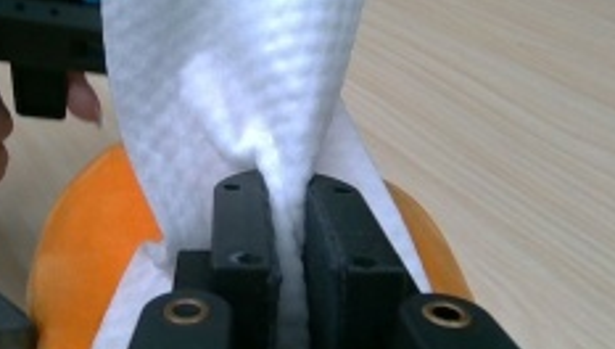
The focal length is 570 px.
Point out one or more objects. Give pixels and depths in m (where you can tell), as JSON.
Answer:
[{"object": "white wipe", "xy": [246, 70], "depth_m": 0.109}, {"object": "ball", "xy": [80, 257]}]

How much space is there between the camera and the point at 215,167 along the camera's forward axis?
11.4 cm

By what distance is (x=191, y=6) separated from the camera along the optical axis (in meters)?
0.107

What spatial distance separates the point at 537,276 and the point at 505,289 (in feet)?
0.052

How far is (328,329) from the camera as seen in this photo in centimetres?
8.1

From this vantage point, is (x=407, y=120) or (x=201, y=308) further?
(x=407, y=120)

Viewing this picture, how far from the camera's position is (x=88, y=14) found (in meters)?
0.176

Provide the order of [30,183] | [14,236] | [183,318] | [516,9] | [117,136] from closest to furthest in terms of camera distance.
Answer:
[183,318] → [14,236] → [30,183] → [117,136] → [516,9]

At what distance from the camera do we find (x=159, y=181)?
111mm

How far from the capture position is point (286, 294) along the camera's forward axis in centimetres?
9.7

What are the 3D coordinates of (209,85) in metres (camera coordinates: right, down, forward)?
(-0.019, -0.017, 0.111)

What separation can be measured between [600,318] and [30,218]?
9.88 inches

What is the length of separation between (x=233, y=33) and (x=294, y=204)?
0.115 ft

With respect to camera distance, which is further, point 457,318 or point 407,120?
point 407,120

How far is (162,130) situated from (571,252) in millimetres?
211

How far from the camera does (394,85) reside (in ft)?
1.129

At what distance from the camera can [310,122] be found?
0.105m

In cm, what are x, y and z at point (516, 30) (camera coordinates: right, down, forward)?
(13.1, -9.2, 38.9)
